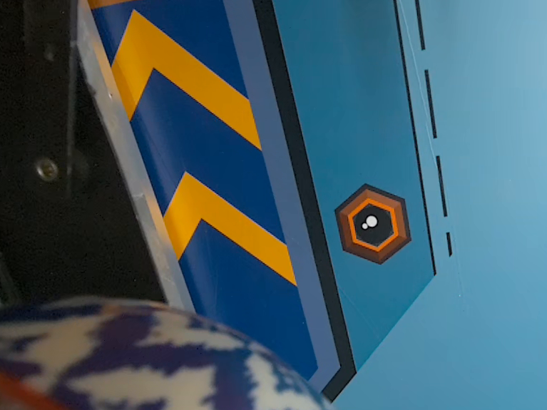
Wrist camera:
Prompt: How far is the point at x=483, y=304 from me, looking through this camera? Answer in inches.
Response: 11 in

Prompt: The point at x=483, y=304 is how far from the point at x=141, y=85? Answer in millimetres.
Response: 234 mm

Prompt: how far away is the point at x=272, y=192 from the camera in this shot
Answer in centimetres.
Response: 30 cm

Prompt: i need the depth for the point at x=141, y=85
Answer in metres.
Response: 0.31 m

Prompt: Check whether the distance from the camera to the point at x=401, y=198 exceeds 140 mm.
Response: yep

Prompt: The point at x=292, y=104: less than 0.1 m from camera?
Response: nope

